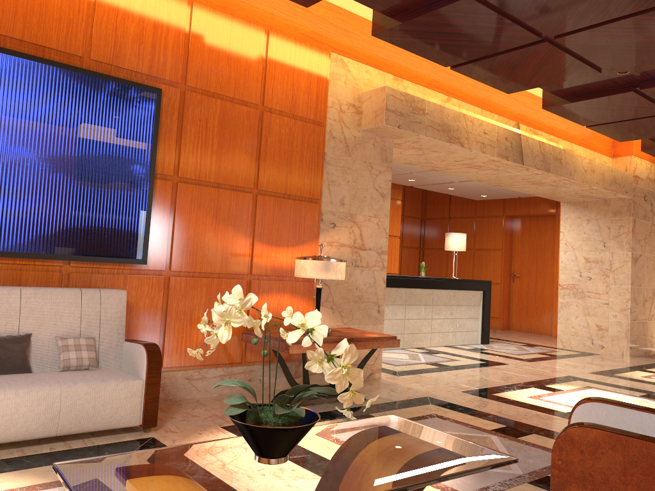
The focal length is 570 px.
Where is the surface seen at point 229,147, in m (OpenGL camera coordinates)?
(-0.89, 0.68, -5.14)

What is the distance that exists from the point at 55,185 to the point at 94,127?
0.53 meters

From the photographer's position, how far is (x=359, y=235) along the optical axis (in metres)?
6.21

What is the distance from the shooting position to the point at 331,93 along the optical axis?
599 centimetres

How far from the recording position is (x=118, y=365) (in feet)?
13.5

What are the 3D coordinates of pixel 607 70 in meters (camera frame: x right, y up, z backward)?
(2.73, 1.49, -5.52)

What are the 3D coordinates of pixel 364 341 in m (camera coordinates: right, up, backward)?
(0.33, -1.04, -4.96)

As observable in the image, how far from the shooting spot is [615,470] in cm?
230

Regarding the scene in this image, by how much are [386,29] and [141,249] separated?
278 cm

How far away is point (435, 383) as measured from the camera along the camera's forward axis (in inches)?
245

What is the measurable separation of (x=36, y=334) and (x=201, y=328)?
7.78 feet

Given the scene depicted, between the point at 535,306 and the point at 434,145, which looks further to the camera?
the point at 535,306

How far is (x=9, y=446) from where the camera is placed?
3.43m

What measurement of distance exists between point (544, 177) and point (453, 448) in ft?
22.6

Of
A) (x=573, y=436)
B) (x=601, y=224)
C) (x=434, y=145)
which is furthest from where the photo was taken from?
(x=601, y=224)

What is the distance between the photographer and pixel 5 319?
3.70 meters

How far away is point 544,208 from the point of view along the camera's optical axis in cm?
1256

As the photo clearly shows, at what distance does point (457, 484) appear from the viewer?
326 cm

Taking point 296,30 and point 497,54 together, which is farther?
point 296,30

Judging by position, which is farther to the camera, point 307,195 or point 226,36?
point 307,195

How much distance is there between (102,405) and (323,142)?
3289mm

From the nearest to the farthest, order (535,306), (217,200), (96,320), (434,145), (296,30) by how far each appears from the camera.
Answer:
(96,320) < (217,200) < (296,30) < (434,145) < (535,306)

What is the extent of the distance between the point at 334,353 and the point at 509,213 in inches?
473
